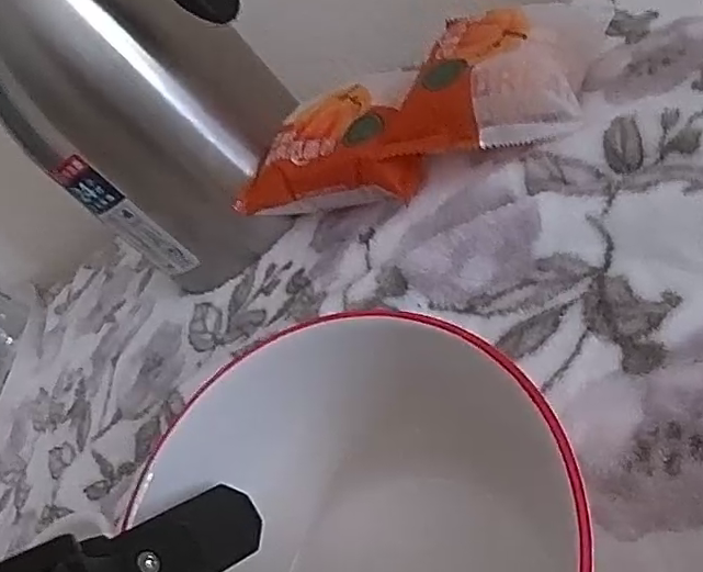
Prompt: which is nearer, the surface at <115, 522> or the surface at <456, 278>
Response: The surface at <456, 278>

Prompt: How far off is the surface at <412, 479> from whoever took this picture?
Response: 170 mm

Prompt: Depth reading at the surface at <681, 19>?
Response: 280 mm

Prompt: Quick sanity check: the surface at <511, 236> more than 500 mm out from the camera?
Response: No

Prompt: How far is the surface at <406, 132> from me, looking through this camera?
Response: 289 mm

